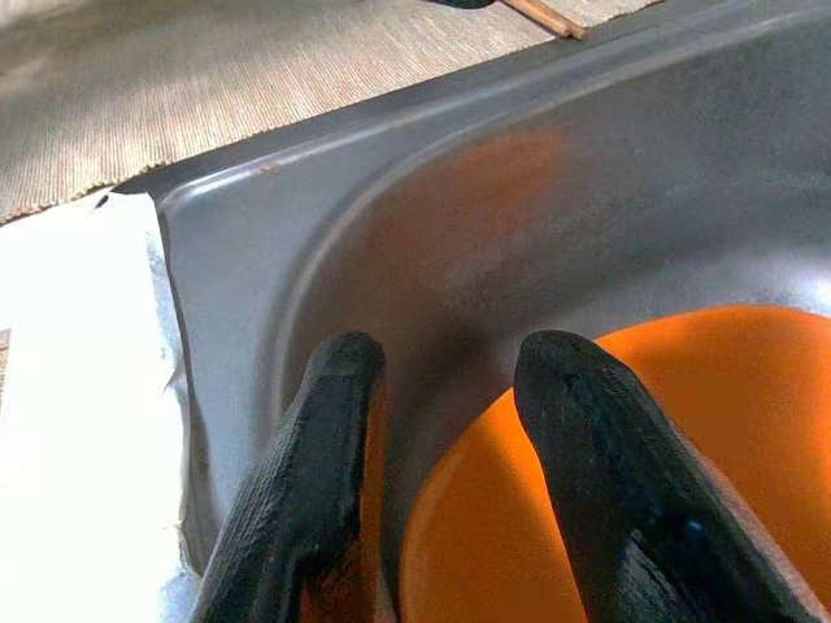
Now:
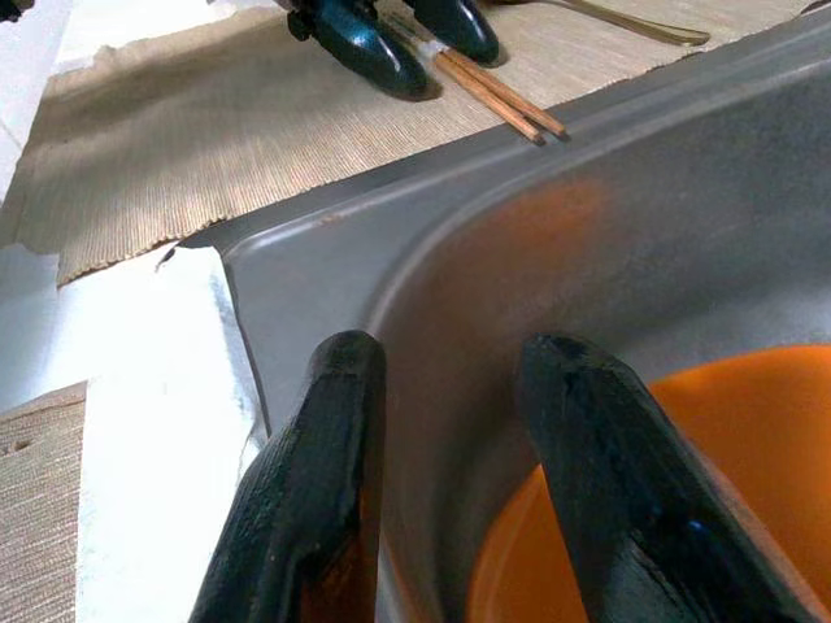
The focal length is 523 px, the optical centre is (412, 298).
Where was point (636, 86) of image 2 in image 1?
[595, 35]
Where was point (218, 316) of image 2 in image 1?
[148, 265]
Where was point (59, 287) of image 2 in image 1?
out of view
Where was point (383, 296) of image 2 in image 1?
[317, 249]
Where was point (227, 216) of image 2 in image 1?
[166, 161]
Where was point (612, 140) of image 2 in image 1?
[564, 93]
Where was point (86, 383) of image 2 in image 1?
[9, 331]
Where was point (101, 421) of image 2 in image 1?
[23, 368]
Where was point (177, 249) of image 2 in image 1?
[110, 195]
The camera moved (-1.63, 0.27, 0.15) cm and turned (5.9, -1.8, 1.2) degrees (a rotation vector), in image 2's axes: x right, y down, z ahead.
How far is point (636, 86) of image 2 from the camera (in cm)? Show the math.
Same point in image 1: (595, 35)
Lens distortion: small
Without the rotation = (595, 35) rotated by (-5.9, 1.8, -1.2) degrees = (600, 93)
Disparity in x = 600 − 636 = -36 px
Pixels from centre = 600 − 412 = 188 px
Depth = (focal length × move right − pixels from centre × move ahead) ÷ disparity = (523 × (-1.63) − 188 × 0.15) ÷ (-36) = (-852.49 − 28.2) ÷ (-36) = -880.69 ÷ (-36) = 24.5 cm
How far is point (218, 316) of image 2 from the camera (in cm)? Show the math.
Same point in image 1: (148, 265)
Lens distortion: small
Without the rotation = (148, 265) rotated by (-5.9, 1.8, -1.2) degrees = (168, 324)
Disparity in x = 168 − 218 = -50 px
Pixels from centre = 168 − 412 = -244 px
Depth = (focal length × move right − pixels from centre × move ahead) ÷ disparity = (523 × (-1.63) − (-244) × 0.15) ÷ (-50) = (-852.49 − (-36.6)) ÷ (-50) = -815.89 ÷ (-50) = 16.3 cm
